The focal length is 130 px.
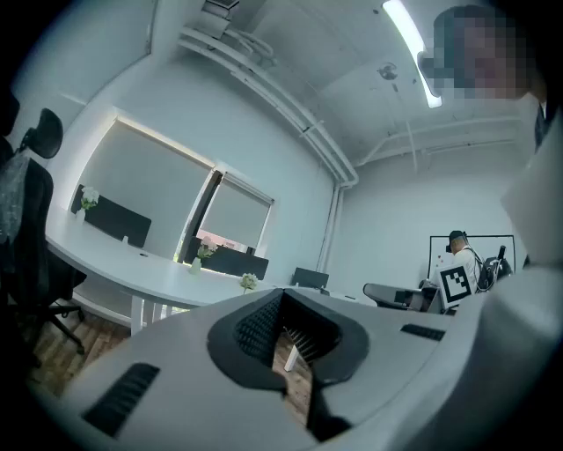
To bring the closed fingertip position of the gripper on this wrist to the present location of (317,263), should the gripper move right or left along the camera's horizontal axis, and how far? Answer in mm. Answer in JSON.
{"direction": "right", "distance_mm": 602}

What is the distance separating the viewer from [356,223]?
2.127 metres

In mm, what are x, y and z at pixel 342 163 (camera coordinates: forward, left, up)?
(2195, -1165, 1128)

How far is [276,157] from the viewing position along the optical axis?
157.1 cm

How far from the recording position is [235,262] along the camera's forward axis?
1.176m

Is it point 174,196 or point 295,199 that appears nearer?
point 174,196

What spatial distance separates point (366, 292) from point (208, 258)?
3.757 ft

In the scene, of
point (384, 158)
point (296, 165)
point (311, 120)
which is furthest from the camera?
point (384, 158)

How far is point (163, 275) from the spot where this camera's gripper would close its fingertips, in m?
0.832

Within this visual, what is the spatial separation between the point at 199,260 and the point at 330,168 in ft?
7.455

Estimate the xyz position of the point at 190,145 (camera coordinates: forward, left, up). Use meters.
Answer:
(0.974, 0.809, 0.717)

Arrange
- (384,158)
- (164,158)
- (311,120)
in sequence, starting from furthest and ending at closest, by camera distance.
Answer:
(384,158)
(311,120)
(164,158)

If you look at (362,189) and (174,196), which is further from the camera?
(362,189)

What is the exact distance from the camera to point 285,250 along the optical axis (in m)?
1.645

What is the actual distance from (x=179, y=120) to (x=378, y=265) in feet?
9.735

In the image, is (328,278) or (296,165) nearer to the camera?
(296,165)

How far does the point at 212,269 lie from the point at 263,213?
2.939ft

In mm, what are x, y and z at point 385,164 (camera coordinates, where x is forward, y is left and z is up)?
(2029, -2043, 1159)

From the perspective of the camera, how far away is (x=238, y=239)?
1474mm

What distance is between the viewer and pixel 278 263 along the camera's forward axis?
1579mm

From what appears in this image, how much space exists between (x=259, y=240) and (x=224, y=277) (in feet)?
2.165

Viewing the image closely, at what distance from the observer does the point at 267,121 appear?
149.5cm

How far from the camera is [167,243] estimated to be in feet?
3.252

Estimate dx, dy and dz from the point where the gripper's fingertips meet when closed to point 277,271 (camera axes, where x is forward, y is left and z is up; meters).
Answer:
(1.458, 0.031, -0.523)

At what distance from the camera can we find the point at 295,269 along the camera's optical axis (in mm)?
1753

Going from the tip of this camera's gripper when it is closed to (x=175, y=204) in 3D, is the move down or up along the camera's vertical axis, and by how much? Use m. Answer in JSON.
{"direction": "up", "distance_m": 0.235}

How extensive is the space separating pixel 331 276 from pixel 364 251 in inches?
27.10
